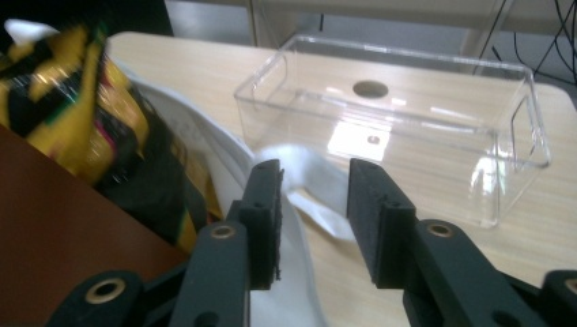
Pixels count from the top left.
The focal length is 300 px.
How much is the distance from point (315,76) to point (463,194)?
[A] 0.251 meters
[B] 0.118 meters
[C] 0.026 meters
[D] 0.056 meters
A
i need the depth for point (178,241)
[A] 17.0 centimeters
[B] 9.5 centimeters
A
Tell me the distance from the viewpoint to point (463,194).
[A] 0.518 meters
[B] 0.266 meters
B
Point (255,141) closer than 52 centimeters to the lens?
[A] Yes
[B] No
A
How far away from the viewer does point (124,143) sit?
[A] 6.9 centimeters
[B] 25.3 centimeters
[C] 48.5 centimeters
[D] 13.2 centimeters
D
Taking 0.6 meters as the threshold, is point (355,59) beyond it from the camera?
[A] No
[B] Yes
A
